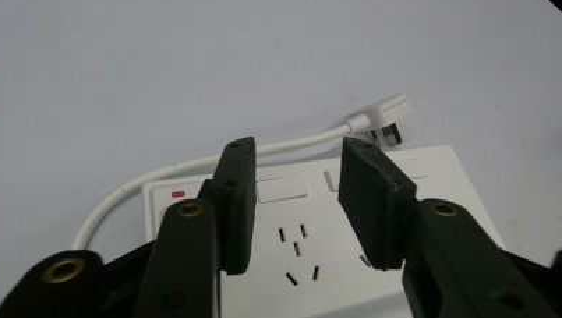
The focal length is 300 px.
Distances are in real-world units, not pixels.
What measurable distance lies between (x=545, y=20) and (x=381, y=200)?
0.487 m

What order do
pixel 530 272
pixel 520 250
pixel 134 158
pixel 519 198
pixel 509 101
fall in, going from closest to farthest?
pixel 530 272, pixel 134 158, pixel 520 250, pixel 519 198, pixel 509 101

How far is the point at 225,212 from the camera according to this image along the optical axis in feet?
0.255

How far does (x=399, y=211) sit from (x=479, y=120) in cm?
25.3

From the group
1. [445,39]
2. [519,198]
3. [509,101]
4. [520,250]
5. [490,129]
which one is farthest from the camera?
[445,39]

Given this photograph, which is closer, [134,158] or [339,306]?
[339,306]

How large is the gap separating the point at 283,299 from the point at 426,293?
0.315ft

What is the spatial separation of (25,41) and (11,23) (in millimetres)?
21

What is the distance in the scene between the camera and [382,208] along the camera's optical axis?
0.081 m

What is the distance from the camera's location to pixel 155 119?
0.209 m

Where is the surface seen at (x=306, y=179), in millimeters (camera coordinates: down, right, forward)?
(12, 15, 184)

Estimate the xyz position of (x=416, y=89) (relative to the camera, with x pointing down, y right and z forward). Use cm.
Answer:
(-6.3, 12.3, 27.7)

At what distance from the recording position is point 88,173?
0.599 feet

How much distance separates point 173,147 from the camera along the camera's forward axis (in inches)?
7.97

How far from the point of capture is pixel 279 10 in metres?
0.290

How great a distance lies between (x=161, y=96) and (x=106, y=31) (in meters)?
0.076

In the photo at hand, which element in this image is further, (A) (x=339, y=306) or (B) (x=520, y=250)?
(B) (x=520, y=250)

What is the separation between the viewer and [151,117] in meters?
0.209

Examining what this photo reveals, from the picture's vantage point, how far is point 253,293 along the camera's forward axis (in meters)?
0.149

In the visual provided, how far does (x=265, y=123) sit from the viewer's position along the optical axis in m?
0.227

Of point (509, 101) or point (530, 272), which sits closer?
point (530, 272)

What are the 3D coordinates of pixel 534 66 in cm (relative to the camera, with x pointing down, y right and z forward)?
(-10.4, 28.5, 34.1)
